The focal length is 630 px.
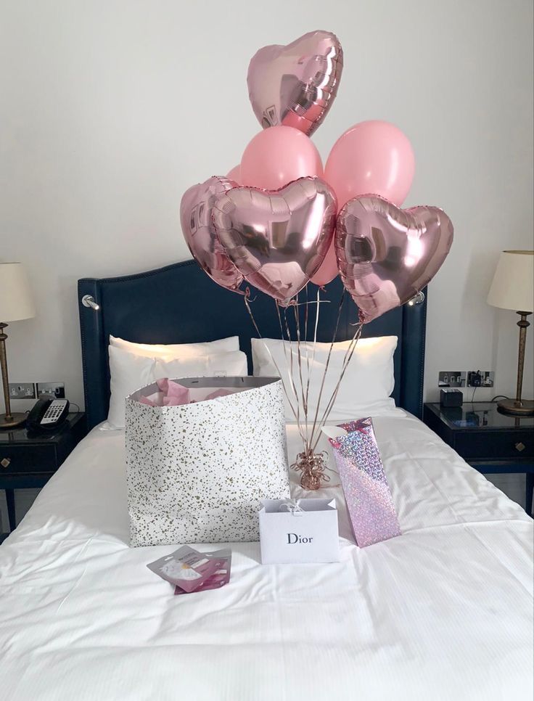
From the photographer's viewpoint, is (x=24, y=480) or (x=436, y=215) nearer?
(x=436, y=215)

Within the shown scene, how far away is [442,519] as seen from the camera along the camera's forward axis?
5.44 feet

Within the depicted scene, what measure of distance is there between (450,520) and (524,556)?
0.75 ft

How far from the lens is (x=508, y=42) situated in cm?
274

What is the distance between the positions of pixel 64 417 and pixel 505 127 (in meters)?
2.33

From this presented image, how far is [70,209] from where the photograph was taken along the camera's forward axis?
2.83 meters

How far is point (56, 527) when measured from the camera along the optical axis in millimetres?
1691

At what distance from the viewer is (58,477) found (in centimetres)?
209

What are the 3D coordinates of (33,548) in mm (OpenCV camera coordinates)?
(-585, 496, 1583)

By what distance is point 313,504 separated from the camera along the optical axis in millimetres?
1550

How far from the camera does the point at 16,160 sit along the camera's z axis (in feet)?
9.12

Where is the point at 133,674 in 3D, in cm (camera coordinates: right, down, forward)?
(-24, 57, 112)

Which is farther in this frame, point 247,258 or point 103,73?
point 103,73

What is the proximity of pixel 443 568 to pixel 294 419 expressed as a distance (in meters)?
1.21

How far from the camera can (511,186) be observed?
2.86 m

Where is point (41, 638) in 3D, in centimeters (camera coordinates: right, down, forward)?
(-44, 56, 123)

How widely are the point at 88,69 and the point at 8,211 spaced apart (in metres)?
0.71

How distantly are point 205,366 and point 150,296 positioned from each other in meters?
0.50

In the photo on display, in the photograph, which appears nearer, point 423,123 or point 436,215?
point 436,215

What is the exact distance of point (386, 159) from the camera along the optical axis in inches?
64.4

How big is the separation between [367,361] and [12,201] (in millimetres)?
1718
